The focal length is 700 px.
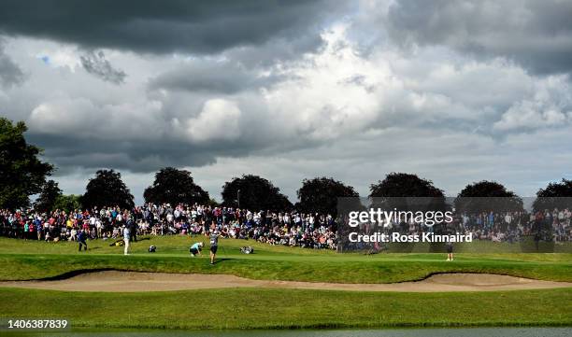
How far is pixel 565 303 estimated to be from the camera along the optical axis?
125 feet

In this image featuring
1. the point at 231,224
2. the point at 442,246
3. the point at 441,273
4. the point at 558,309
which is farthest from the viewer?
the point at 231,224

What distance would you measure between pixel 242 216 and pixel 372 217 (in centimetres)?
1916

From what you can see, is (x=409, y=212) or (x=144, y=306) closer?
(x=144, y=306)

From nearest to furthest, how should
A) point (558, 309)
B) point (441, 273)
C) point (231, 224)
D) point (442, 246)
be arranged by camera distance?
point (558, 309)
point (441, 273)
point (442, 246)
point (231, 224)

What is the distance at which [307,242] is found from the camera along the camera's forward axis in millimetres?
75062

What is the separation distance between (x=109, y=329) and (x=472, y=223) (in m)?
40.6

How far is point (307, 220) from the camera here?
3066 inches

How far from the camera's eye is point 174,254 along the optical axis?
204ft

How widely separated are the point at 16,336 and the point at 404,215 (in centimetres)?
4204

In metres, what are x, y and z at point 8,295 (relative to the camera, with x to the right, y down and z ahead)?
(-15.48, 7.10, 39.09)

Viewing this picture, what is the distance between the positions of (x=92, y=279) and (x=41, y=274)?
3.33 m

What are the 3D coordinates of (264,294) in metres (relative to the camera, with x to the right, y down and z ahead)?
(-1.18, 7.10, 39.41)

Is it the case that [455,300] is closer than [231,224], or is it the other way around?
[455,300]

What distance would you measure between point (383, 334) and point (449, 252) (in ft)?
90.0

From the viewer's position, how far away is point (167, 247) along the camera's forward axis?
68062 millimetres

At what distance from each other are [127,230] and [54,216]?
886 inches

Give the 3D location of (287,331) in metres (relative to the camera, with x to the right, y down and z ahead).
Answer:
(0.06, 7.47, 31.95)

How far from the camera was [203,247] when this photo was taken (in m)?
67.4

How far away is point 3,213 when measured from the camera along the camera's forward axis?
76.0 meters

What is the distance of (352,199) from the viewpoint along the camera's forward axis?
67.7 meters

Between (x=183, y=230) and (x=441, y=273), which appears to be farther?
(x=183, y=230)

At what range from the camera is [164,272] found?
48812 mm
